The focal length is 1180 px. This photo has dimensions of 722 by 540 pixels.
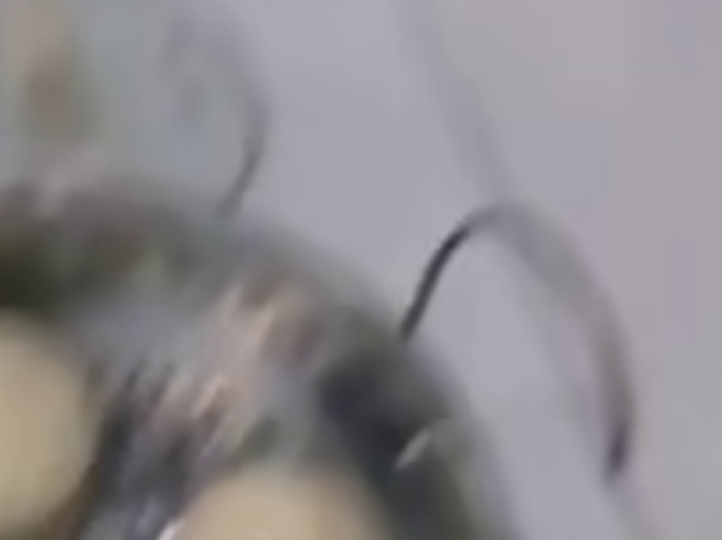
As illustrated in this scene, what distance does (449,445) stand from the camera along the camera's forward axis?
1.311ft

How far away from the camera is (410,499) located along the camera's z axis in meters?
0.406

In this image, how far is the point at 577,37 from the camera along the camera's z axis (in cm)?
65.8

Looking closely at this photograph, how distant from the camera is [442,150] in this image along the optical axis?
0.818 metres

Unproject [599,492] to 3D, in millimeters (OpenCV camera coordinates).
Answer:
(141, 130, 672)

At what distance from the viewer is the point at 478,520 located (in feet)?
1.272

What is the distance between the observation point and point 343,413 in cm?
42.8

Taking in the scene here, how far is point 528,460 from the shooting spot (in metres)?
0.683

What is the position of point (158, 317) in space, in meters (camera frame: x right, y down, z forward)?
(-0.073, 0.018, 0.445)

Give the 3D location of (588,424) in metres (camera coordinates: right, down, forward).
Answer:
(0.137, 0.092, 0.686)

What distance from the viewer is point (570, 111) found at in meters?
0.668

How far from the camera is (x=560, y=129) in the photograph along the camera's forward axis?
2.236ft
